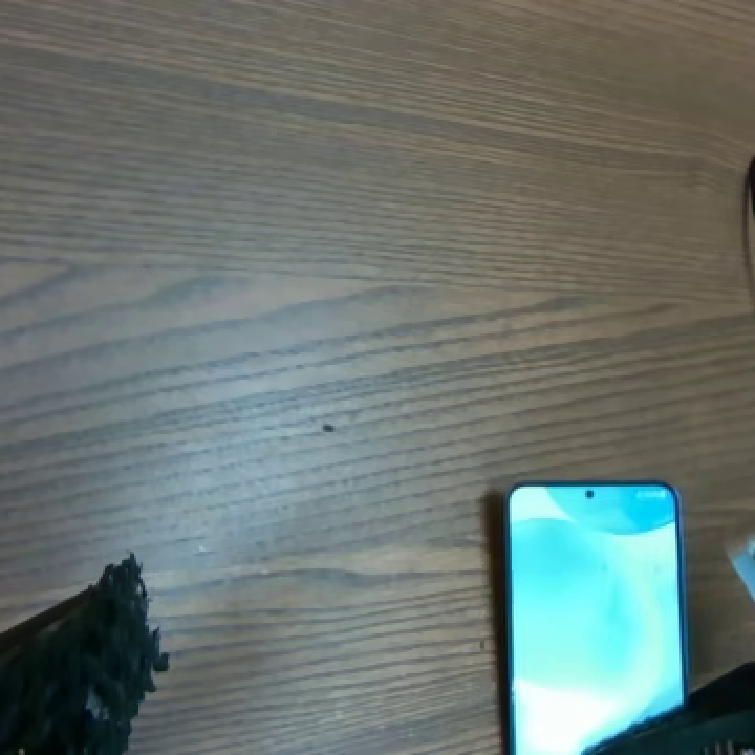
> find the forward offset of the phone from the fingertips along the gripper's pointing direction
Along the gripper's pointing direction, the phone lies ahead of the fingertips by 160 mm.
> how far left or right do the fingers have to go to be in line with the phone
With respect to the gripper tips, the lateral displacement of the phone is 53 mm right.
